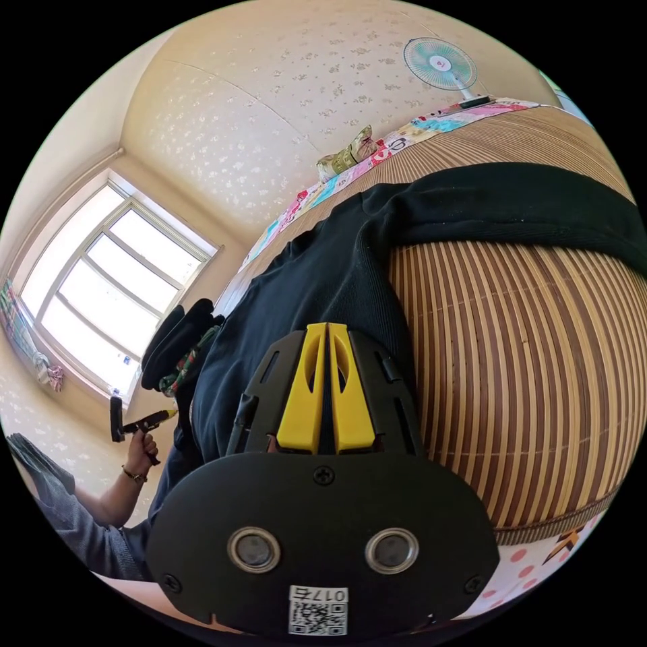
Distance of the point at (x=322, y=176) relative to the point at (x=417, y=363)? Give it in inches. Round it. About 58 in.
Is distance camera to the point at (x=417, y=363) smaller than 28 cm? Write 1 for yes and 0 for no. 1
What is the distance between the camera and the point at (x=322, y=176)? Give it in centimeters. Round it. About 109 cm.
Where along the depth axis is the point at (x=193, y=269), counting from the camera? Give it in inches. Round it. About 76 in.
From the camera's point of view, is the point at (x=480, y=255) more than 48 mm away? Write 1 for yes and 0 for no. 1
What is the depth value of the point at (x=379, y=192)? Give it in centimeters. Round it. About 27 cm.
